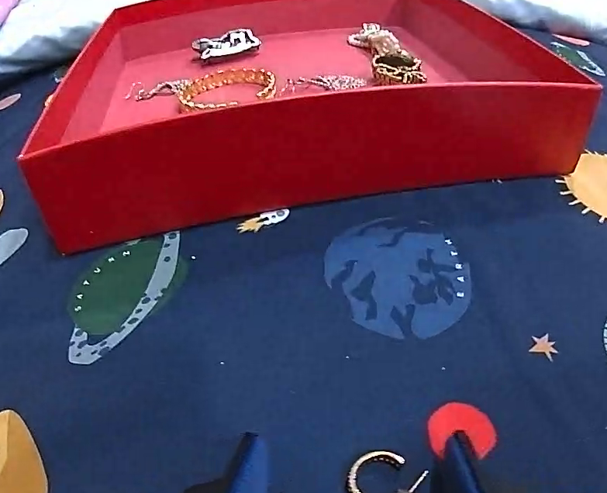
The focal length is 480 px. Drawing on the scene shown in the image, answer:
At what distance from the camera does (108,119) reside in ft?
0.880

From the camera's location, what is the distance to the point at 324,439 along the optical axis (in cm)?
12.2

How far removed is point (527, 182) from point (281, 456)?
16.4 centimetres

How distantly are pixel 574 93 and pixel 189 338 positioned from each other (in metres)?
0.182

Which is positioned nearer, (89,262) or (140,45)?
(89,262)

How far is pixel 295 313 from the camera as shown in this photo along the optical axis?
154 mm

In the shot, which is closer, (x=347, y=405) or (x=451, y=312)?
(x=347, y=405)

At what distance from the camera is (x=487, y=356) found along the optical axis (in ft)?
0.456

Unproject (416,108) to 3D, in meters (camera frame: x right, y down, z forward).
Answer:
(0.041, -0.052, 0.169)

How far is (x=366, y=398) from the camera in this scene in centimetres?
13.1

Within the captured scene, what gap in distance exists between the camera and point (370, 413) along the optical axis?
12.7 centimetres

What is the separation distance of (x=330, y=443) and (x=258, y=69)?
23.5 cm

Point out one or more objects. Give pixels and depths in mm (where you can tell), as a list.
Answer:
- gold hoop earring [377, 482]
- red tray [322, 164]: 180 mm

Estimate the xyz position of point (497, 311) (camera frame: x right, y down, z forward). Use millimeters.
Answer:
(66, 21, 151)

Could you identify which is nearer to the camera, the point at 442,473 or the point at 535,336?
the point at 442,473

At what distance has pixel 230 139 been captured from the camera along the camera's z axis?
0.540ft

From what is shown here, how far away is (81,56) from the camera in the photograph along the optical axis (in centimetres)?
23.1

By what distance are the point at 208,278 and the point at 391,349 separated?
6.9cm
